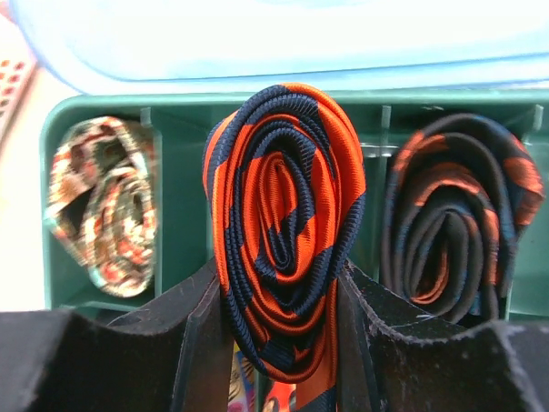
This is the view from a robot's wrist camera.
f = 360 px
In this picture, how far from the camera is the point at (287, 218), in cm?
~10.9 centimeters.
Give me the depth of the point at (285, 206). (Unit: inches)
~4.3 inches.
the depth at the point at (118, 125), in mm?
~193 millimeters.
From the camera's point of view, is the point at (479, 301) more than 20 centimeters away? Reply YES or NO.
NO.
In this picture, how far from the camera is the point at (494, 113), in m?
~0.147 meters.
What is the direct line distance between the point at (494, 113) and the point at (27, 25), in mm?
~235 millimeters.
